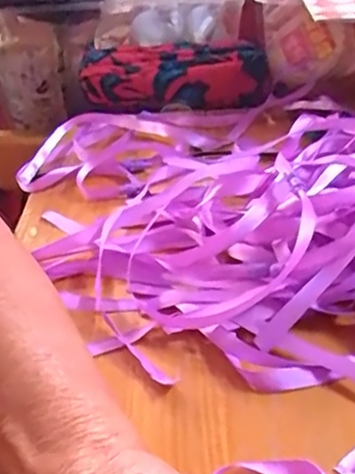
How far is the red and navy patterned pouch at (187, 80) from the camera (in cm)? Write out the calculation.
Opposite edges: (79, 80), (270, 73)
True size: about 18.3 cm
Size in pixels = sqrt((270 - 79)^2 + (80 - 73)^2) = 191 px
Focal length: about 600 px
Depth = focal length * true size / size in pixels = 600 * 18.3 / 191 = 57.5 cm
